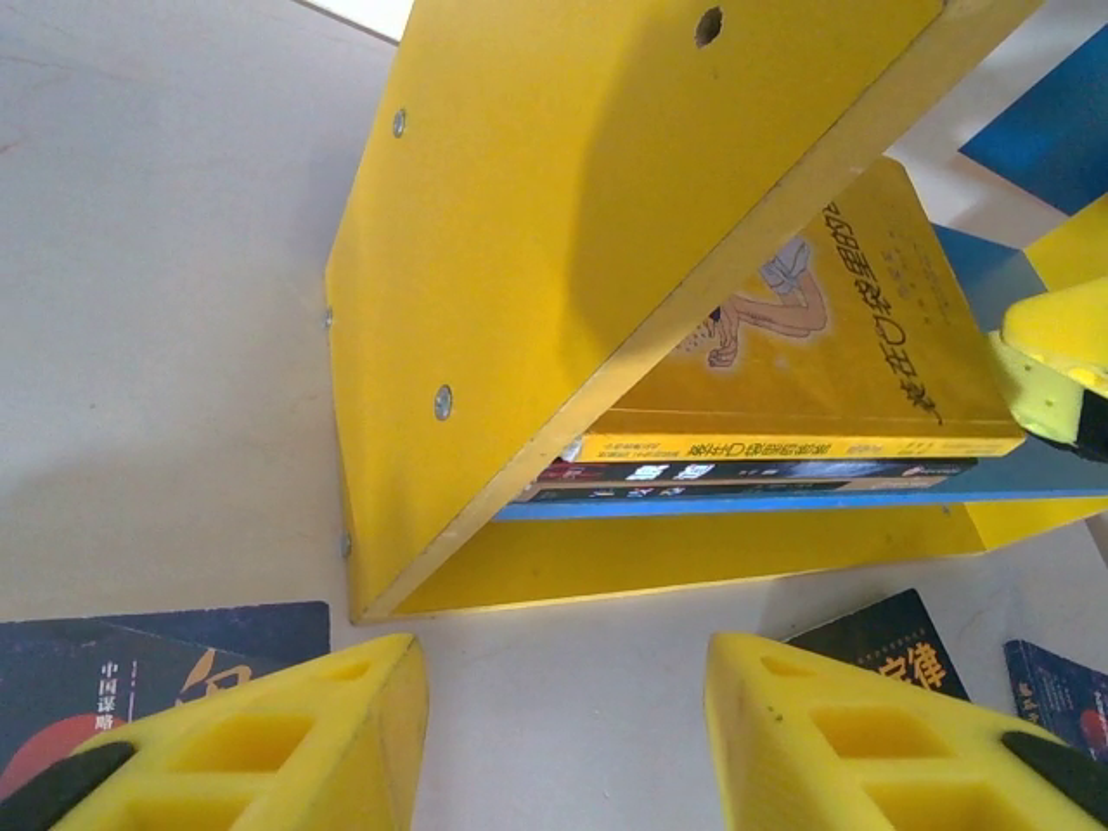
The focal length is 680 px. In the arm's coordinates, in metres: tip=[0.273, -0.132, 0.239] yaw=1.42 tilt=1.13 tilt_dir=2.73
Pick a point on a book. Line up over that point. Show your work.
Book: pixel (843, 354)
Spot straight below the gripper: (280, 806)
Offset right in the picture ≈ 0.134 m
Offset up in the picture ≈ 0.134 m
Picture right, in the arm's axes = (cos(yaw), sin(yaw)) = (cos(1.42), sin(1.42)) = (0.150, 0.989)
Picture up, in the arm's axes = (-sin(yaw), cos(yaw)) = (-0.989, 0.150)
Move = offset right * picture right + offset up * picture up = 0.134 * (0.150, 0.989) + 0.134 * (-0.989, 0.150) = (-0.112, 0.153) m
New position = tip + move = (0.273, -0.132) + (-0.112, 0.153) = (0.161, 0.021) m
Distance to move = sqrt((-0.112)^2 + 0.153^2) = 0.190 m
Lined up already (within 0.02 m)? 0.190 >= 0.02, so no
